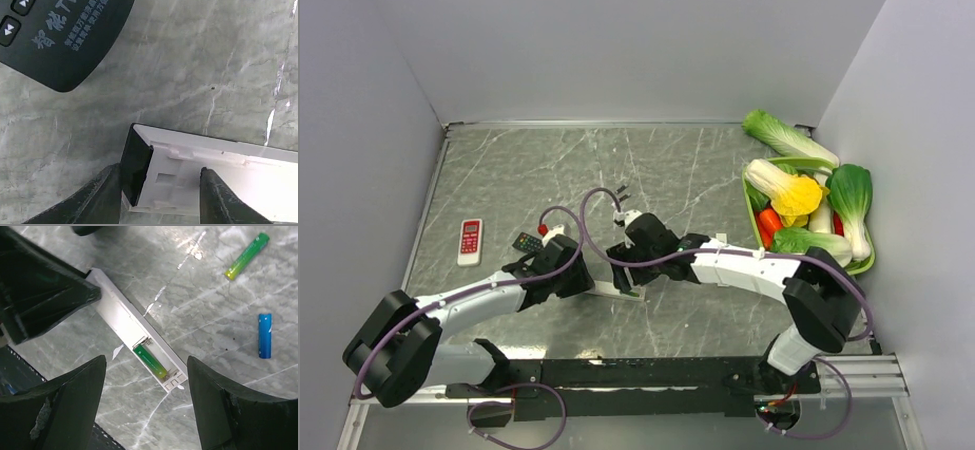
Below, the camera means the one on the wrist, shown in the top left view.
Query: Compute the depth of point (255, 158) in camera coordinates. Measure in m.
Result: approx. 0.156 m
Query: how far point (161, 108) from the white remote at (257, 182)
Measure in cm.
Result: approx. 5.1 cm
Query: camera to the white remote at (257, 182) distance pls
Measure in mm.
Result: approx. 161 mm
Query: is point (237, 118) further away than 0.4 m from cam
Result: no
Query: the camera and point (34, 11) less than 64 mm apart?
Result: no
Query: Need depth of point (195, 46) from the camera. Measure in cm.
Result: approx. 15.8 cm
